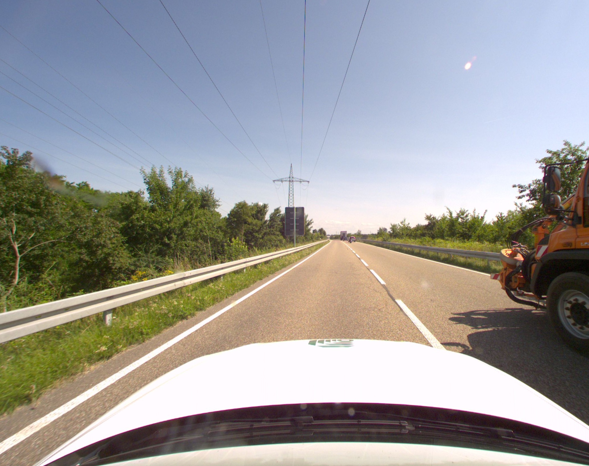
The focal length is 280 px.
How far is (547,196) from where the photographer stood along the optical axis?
336cm

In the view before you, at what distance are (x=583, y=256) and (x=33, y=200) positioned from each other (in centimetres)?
1630

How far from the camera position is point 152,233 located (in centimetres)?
1568

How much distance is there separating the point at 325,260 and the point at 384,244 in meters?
22.1

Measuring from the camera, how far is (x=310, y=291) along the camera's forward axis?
25.7 feet

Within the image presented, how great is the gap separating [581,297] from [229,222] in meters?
29.7

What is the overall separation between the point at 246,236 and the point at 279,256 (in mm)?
23032

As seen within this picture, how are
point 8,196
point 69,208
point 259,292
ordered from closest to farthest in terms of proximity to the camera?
point 259,292 < point 8,196 < point 69,208

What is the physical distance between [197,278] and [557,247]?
7.04 meters

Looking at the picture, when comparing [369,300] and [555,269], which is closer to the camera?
[555,269]

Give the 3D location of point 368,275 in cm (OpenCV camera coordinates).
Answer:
(288, 162, 1042)

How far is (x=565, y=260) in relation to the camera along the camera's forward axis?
359cm

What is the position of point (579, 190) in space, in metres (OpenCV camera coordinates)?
(3.63, -0.54, 3.12)

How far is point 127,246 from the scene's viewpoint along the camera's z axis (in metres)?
16.0

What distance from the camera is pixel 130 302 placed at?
16.0 ft

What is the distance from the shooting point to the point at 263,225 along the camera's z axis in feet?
129

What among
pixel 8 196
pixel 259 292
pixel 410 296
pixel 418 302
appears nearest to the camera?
pixel 418 302

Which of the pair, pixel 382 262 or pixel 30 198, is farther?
pixel 382 262

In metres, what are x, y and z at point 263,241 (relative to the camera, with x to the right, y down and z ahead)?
(-4.04, 1.24, 39.61)

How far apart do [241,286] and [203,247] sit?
21231mm

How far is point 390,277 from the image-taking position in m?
9.74

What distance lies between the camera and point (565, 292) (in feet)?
10.7

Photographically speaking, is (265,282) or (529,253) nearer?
(529,253)
